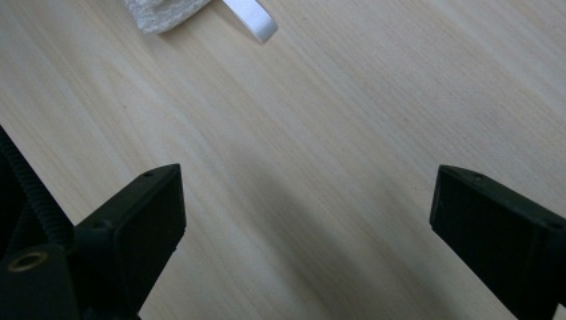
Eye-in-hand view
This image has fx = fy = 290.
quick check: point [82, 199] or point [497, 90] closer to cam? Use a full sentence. Between point [82, 199] and point [497, 90], the one more in the foreground is point [497, 90].
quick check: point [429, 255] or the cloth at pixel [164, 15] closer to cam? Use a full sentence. Between point [429, 255] and the cloth at pixel [164, 15], the one more in the foreground is point [429, 255].
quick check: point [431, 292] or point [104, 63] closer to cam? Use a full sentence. Between point [431, 292] and point [104, 63], the one more in the foreground is point [431, 292].
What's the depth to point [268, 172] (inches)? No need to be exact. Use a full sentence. The depth of point [268, 172] is 5 in.
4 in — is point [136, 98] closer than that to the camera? Nope
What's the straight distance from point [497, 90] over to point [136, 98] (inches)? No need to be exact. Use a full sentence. The 3D distance between point [497, 90] and point [136, 98] comes to 6 in.
